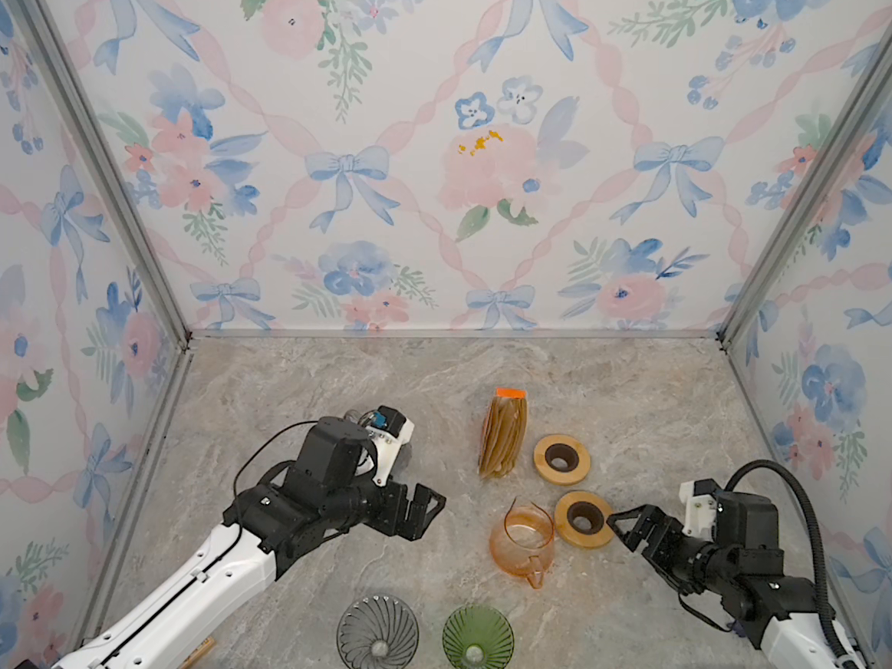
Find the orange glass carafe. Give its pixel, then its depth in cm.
(518, 549), 95.2 cm
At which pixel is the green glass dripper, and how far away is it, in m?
(477, 641), 0.821 m
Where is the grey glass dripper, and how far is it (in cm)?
(379, 636), 82.3 cm
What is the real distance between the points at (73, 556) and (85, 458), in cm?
15.4
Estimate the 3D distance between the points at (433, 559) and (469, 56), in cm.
78.2
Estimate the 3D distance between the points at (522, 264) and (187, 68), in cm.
67.1
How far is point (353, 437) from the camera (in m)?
0.610
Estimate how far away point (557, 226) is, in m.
1.091
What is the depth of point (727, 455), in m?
1.062
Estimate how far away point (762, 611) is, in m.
0.582
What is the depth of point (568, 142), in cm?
96.5
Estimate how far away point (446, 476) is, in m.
1.025
